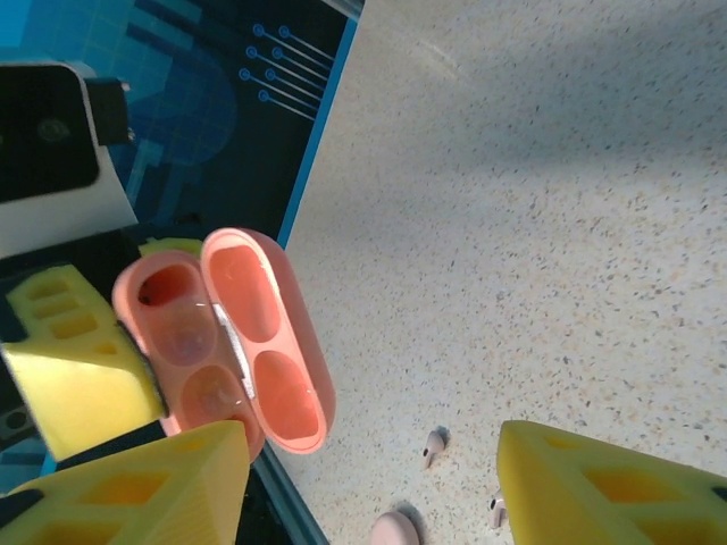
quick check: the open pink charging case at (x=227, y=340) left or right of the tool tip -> left
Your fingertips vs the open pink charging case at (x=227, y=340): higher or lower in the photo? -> lower
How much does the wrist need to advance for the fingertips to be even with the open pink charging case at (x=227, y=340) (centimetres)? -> 3.3 centimetres
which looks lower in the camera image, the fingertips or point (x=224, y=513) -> point (x=224, y=513)
